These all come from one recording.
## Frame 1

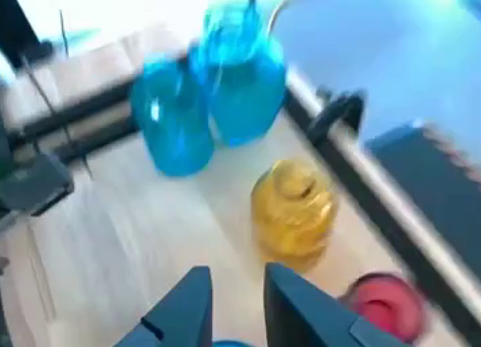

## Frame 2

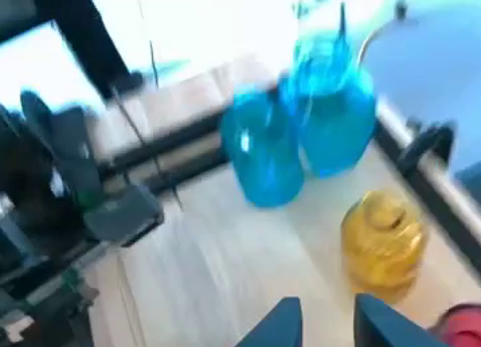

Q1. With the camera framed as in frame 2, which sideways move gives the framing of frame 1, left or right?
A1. right

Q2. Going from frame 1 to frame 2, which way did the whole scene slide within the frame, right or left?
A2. right

